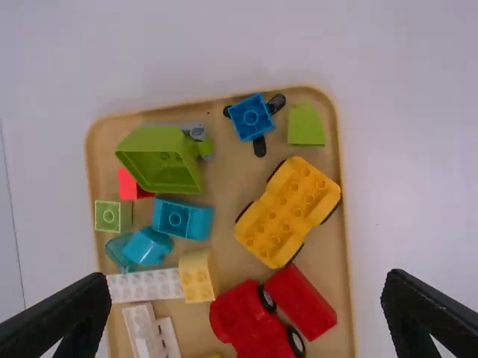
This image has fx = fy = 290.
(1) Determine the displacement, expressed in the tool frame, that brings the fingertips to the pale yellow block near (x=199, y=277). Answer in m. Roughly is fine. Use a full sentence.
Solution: It's 0.05 m to the left, 0.13 m down and 0.14 m forward in the gripper's frame.
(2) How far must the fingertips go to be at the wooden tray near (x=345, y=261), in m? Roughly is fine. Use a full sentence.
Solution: Measured from the fingertips, the wooden tray near (x=345, y=261) is 0.20 m away.
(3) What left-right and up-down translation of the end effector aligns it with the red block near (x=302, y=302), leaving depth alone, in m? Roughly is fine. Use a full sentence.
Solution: In the plane at right angles to the fingers, the tool must move to align with the red block near (x=302, y=302) by 0.05 m to the right and 0.14 m down.
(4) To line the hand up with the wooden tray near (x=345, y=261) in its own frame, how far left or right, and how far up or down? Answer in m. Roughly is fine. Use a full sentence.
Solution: The gripper should go 0.09 m to the right and 0.11 m down.
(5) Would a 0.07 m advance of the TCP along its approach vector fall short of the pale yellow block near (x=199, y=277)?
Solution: Yep
